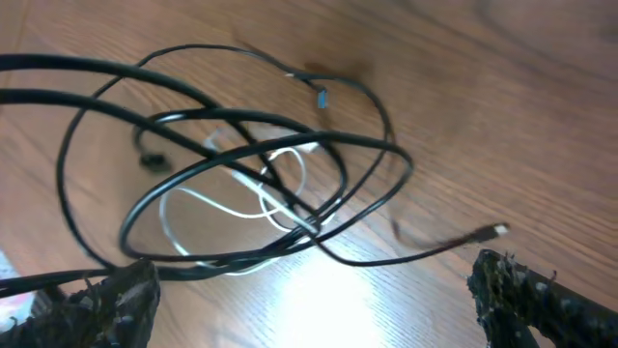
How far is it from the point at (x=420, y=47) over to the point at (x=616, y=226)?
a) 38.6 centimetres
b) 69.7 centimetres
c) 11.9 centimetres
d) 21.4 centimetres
d
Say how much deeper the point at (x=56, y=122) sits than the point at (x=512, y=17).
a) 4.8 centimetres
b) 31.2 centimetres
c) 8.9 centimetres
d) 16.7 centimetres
b
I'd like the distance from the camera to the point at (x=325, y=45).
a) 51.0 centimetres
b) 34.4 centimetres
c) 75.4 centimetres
b
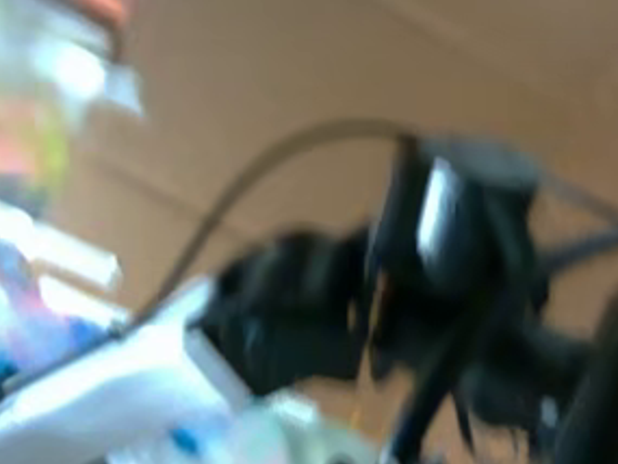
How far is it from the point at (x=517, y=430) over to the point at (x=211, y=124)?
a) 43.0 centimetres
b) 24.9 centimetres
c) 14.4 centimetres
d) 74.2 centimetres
d
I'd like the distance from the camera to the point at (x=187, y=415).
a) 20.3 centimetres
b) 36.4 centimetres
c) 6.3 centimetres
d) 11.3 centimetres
b
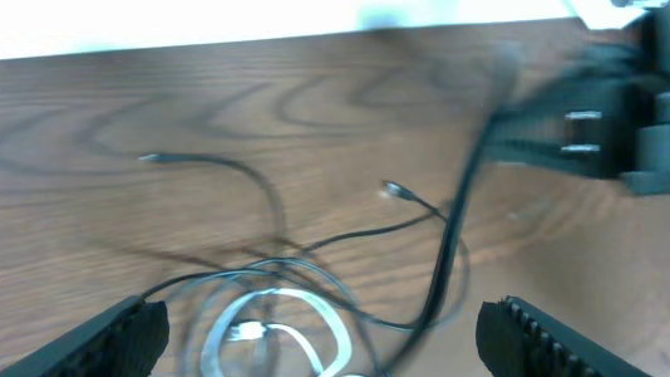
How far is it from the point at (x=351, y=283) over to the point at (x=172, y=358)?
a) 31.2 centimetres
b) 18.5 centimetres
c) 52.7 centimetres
b
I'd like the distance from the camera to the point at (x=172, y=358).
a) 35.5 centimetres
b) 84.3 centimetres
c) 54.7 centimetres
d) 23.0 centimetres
a
